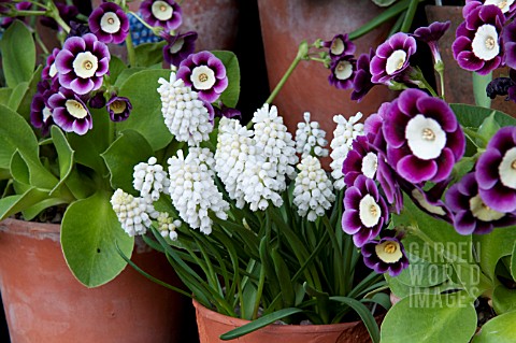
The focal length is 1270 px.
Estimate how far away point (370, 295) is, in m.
0.708
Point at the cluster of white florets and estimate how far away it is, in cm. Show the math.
Position in the image: (196, 189)
Edge pixels: (181, 151), (208, 233)
Size in pixels = sqrt((208 - 181)**2 + (233 - 151)**2) = 86 px
Real size ~ 4.4 cm
Depth = focal length * real size / size in pixels = 1270 * 4.4 / 86 = 65.0 cm
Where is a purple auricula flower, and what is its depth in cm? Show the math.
Position in the image: (423, 137)
Edge pixels: (407, 89), (435, 182)
Size in pixels = sqrt((435 - 407)**2 + (182 - 89)**2) = 97 px
Real size ~ 4.1 cm
Depth = focal length * real size / size in pixels = 1270 * 4.1 / 97 = 53.7 cm
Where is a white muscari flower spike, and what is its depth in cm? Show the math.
Position in the image: (232, 156)
Edge pixels: (232, 119), (239, 208)
Size in pixels = sqrt((239 - 232)**2 + (208 - 119)**2) = 89 px
Real size ~ 4.5 cm
Depth = focal length * real size / size in pixels = 1270 * 4.5 / 89 = 64.2 cm
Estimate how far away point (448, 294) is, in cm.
62.3
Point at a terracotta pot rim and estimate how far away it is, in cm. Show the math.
Position in the image: (274, 327)
Edge pixels: (197, 310), (360, 323)
Size in pixels = sqrt((360 - 197)**2 + (323 - 310)**2) = 164 px
Real size ~ 8.9 cm
Depth = focal length * real size / size in pixels = 1270 * 8.9 / 164 = 68.9 cm
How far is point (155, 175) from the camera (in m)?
0.659
